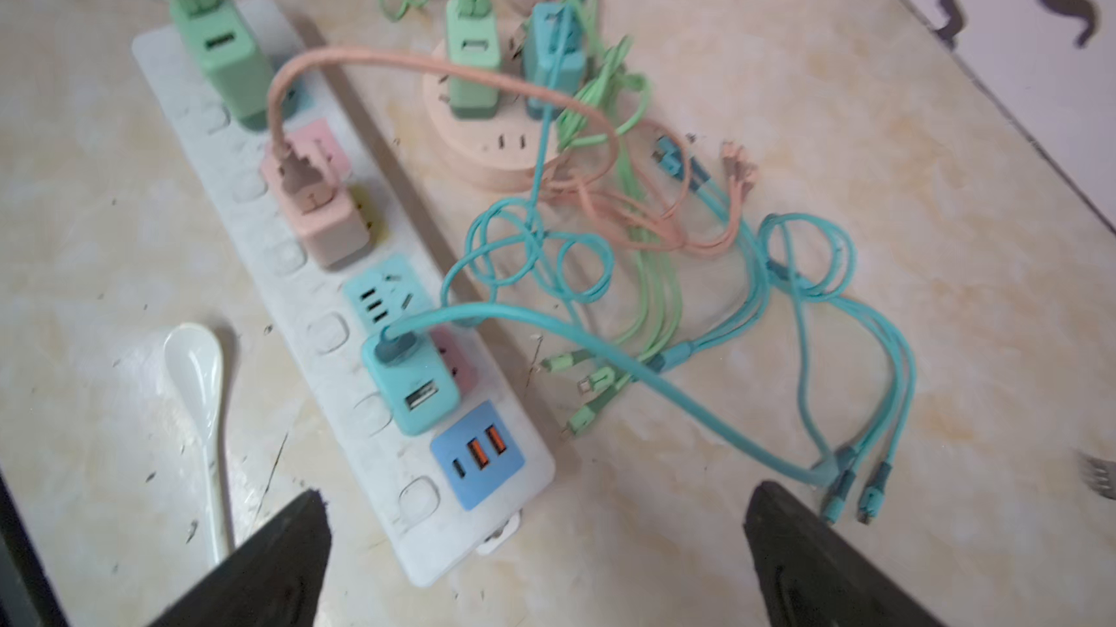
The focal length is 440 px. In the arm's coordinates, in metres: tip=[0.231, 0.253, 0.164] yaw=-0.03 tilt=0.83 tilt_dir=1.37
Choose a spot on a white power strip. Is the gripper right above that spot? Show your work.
White power strip: pixel (436, 532)
Spot straight below the gripper: (483, 467)
Error right in the image ~ -0.020 m
Error up in the image ~ -0.025 m
Image right, in the arm's axes = (cos(yaw), sin(yaw)) = (cos(-0.03), sin(-0.03)) = (1.000, -0.030)
Image up, in the arm's axes = (-sin(yaw), cos(yaw)) = (0.030, 1.000)
Move = error right * image right + error up * image up = -0.020 * (1.000, -0.030) + (-0.025) * (0.030, 1.000) = (-0.021, -0.024) m
Target = tip + move = (0.231, 0.253) + (-0.021, -0.024) = (0.210, 0.229) m
Length of the move = sqrt((-0.021)**2 + (-0.024)**2) = 0.032 m
Lined up (within 0.02 m)? 0.032 >= 0.02, so no
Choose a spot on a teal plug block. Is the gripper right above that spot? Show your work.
Teal plug block: pixel (540, 59)
Spot straight below the gripper: (483, 467)
Error right in the image ~ 0.018 m
Error up in the image ~ 0.184 m
Image right, in the arm's axes = (cos(yaw), sin(yaw)) = (cos(-0.03), sin(-0.03)) = (1.000, -0.030)
Image up, in the arm's axes = (-sin(yaw), cos(yaw)) = (0.030, 1.000)
Move = error right * image right + error up * image up = 0.018 * (1.000, -0.030) + 0.184 * (0.030, 1.000) = (0.024, 0.183) m
Target = tip + move = (0.231, 0.253) + (0.024, 0.183) = (0.255, 0.436) m
Length of the move = sqrt(0.024**2 + 0.183**2) = 0.185 m
Lined up (within 0.02 m)? 0.185 >= 0.02, so no
